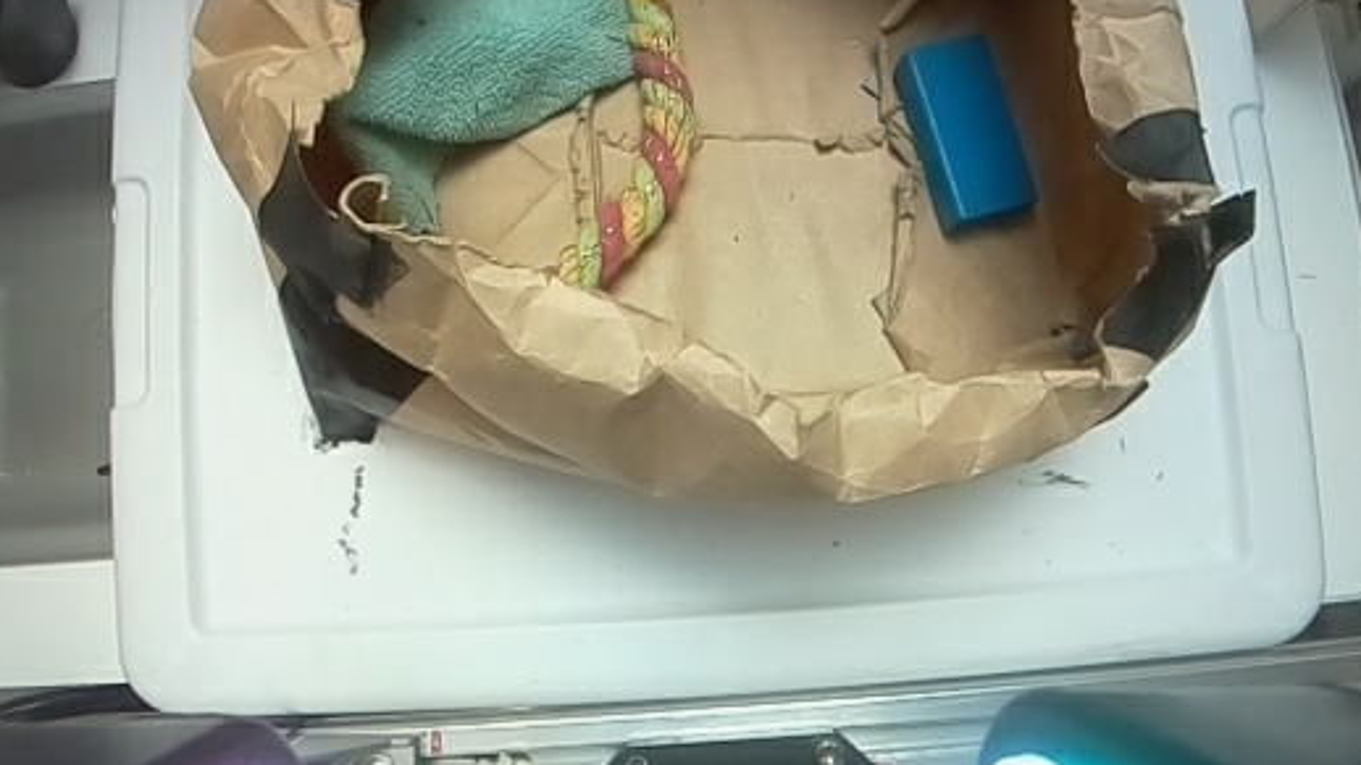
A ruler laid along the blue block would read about 67 mm.
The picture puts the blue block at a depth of 286 mm.
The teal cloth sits 277 mm from the camera.
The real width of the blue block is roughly 34 mm.
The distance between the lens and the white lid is 291 mm.
